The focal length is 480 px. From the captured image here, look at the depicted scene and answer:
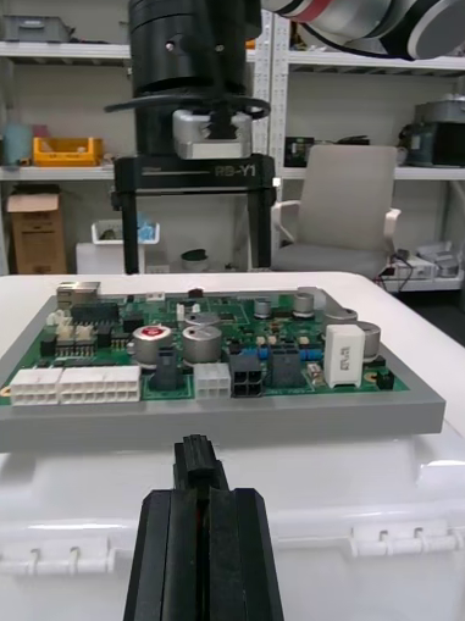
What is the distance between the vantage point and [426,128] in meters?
2.775

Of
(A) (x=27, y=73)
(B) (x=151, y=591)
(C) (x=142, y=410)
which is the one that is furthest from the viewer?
(A) (x=27, y=73)

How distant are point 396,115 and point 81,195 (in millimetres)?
2015

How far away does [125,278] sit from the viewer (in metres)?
0.886

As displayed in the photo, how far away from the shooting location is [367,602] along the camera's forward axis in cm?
24.1

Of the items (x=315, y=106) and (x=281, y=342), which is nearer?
(x=281, y=342)

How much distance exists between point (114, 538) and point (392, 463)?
0.411 feet

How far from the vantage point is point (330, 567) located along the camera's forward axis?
23.0 cm

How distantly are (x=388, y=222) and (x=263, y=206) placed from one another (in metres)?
1.938

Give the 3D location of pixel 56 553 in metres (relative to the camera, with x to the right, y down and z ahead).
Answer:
(-0.076, 0.105, 0.209)

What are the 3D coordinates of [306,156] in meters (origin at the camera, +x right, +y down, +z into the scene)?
(0.403, -0.836, 2.572)

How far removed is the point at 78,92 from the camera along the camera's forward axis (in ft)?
8.720

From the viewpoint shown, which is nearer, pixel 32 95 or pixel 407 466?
pixel 407 466

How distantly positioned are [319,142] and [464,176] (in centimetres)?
85.6

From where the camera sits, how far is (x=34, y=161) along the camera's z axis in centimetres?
244.7

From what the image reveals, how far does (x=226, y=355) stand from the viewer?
0.792 ft

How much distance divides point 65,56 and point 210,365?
8.201ft

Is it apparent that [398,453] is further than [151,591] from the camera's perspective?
Yes

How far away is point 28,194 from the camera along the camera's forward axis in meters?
2.442

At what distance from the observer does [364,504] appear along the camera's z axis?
0.216m

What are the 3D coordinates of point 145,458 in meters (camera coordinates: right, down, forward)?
(-0.037, 0.062, 0.204)

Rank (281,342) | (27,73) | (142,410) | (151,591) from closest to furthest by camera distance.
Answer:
(151,591), (142,410), (281,342), (27,73)

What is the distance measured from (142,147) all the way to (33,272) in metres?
2.414
